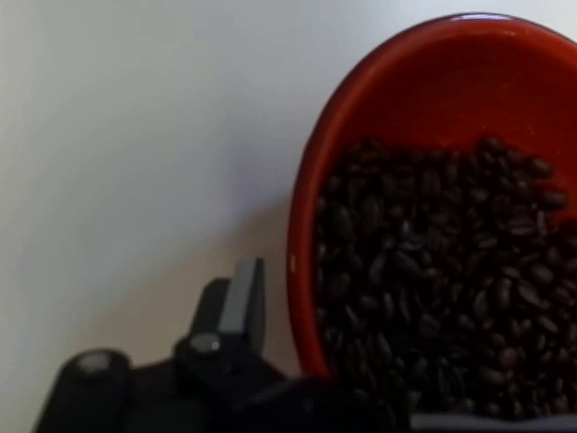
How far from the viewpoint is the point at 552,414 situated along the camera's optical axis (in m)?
0.21

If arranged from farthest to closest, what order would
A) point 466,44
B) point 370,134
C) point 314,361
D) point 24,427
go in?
1. point 370,134
2. point 466,44
3. point 24,427
4. point 314,361

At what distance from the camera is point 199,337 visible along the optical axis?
120 mm

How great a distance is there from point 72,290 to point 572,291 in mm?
172

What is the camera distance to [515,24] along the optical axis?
0.642ft

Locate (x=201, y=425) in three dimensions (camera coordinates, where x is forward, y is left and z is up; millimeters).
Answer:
(118, 16, -39)

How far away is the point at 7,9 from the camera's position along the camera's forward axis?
0.19 meters

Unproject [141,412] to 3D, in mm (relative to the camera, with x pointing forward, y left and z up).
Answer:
(110, 26, -34)

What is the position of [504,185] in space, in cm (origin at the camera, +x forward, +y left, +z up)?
(22.6, -8.0, 1.1)

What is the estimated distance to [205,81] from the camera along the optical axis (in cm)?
21.3

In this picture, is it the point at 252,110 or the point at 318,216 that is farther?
the point at 252,110

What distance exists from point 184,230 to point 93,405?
10.3 centimetres

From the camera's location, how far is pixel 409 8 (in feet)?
0.83

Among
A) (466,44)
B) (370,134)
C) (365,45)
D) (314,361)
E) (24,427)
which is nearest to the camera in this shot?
(314,361)

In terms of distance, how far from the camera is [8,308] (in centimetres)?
17.7

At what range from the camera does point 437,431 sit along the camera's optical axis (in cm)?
8.9

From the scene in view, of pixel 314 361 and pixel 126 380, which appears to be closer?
pixel 126 380

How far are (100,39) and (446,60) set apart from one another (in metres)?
0.11

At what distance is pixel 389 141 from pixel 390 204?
2.5 cm

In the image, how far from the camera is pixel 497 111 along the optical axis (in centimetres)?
22.5

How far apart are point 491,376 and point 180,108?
138mm

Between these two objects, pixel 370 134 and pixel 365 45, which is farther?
pixel 365 45

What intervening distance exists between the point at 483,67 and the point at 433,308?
0.277 feet
